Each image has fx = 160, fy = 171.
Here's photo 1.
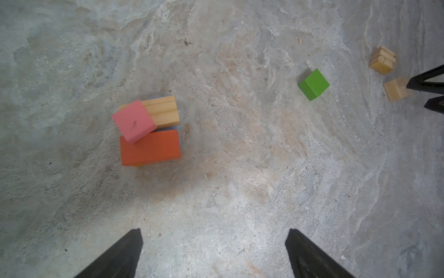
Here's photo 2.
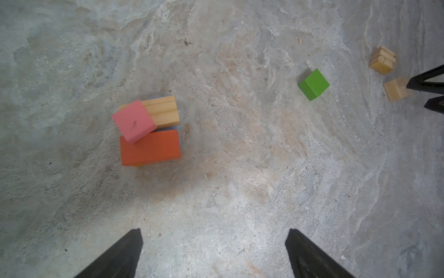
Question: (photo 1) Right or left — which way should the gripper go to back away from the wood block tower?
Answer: right

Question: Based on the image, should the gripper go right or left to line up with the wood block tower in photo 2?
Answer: left

